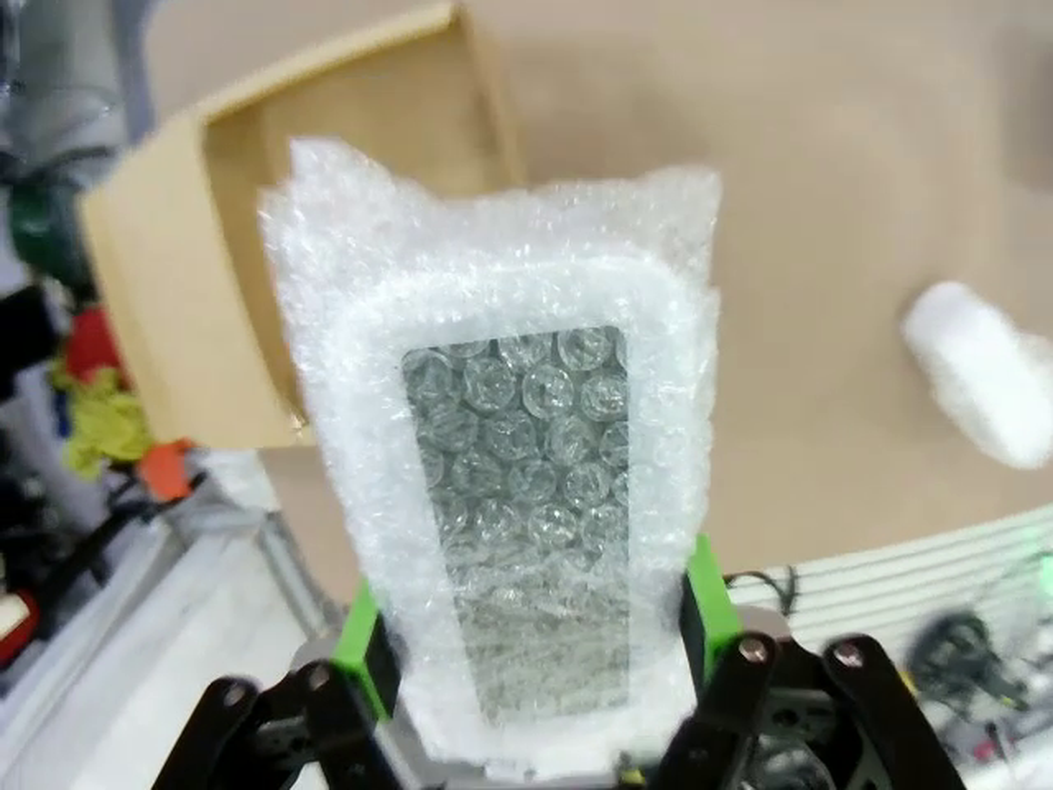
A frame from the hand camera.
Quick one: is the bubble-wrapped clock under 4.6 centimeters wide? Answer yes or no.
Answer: No.
